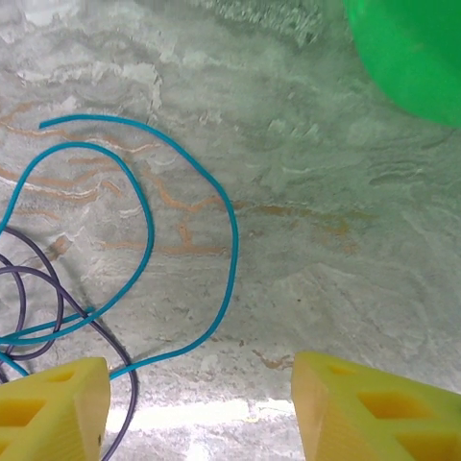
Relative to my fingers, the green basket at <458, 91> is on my right.
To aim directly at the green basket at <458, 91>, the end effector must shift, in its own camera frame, up.
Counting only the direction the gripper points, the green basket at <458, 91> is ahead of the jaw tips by 2.0 cm.
